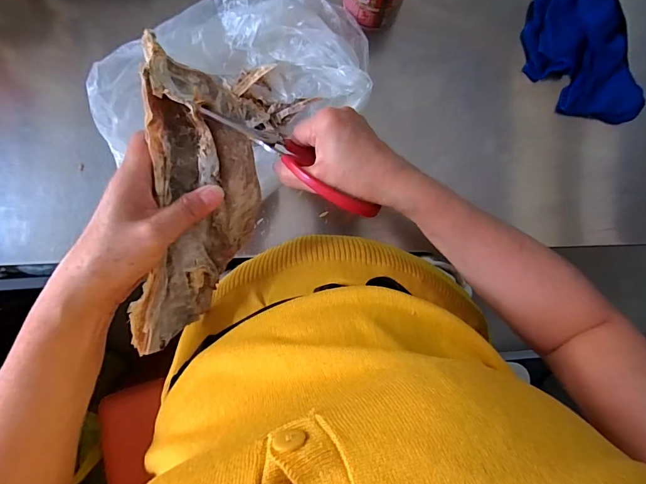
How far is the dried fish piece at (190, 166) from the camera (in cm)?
29.0
